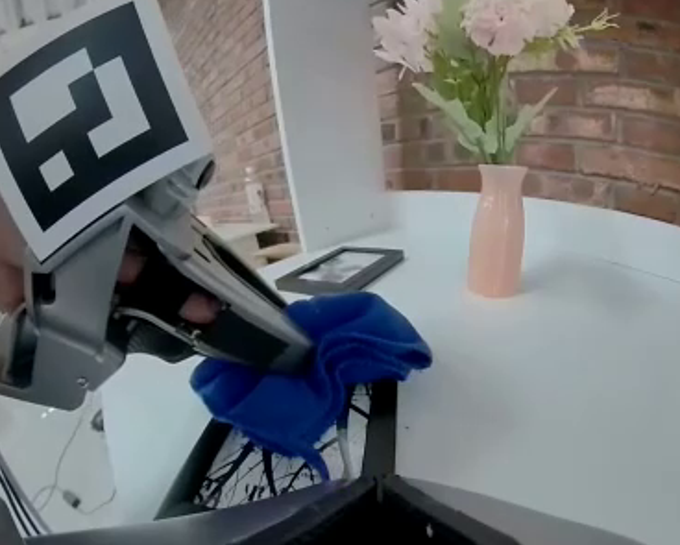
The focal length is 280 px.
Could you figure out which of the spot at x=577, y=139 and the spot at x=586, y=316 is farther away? The spot at x=577, y=139.
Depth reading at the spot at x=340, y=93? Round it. 0.52 m.
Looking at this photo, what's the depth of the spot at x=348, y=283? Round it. 0.32 m.
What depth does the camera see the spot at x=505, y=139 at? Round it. 0.22 m.
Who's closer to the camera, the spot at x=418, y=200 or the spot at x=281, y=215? The spot at x=418, y=200.
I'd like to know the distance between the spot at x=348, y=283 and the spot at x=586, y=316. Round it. 0.25 m.
